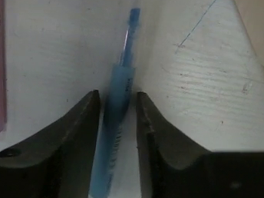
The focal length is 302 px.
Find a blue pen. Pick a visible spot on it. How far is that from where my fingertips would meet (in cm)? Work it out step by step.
Where the fingertips would meet: pixel (117, 100), depth ≈ 14.9 cm
Blue pen: pixel (115, 132), depth ≈ 15.2 cm
Forward = object depth − fingertip depth = 15.2 − 14.9 = 0.3 cm
Right of the fingertips ≈ -0.1 cm
Down from the fingertips ≈ 1.7 cm
Total distance = √(forward² + right² + down²) = √(0.3² + (-0.1)² + 1.7²) = 1.7 cm
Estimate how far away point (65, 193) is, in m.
0.079
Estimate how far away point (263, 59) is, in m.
0.134
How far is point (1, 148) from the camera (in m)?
0.161
